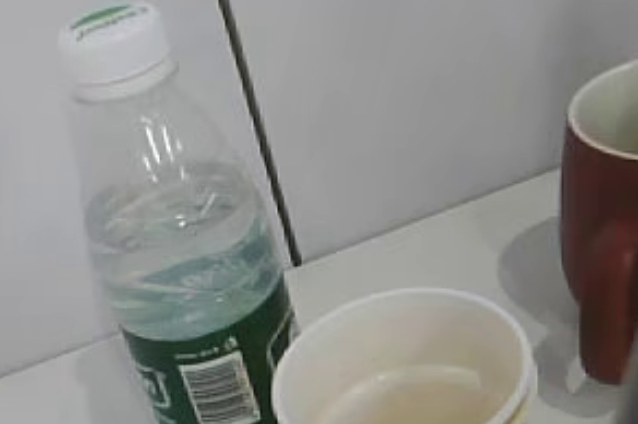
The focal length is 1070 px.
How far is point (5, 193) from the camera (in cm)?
43.7
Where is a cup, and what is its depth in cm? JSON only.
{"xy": [405, 368], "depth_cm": 32.9}
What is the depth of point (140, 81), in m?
0.308
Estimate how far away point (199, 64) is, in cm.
43.7
